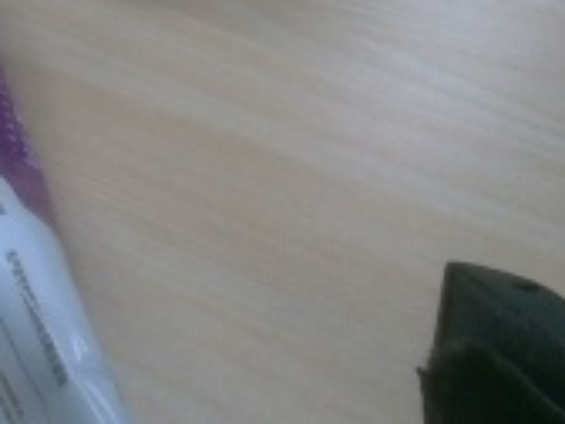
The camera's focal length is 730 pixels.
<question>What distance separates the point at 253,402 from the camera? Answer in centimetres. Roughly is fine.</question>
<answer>16 centimetres</answer>
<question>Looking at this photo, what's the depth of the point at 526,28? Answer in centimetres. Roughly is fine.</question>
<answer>26 centimetres</answer>
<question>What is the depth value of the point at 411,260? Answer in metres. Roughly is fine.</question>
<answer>0.19 metres</answer>
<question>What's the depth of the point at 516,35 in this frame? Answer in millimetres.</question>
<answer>252 millimetres</answer>
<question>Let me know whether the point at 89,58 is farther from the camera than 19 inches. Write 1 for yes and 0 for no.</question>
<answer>0</answer>
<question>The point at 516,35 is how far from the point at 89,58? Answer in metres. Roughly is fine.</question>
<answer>0.13 metres</answer>
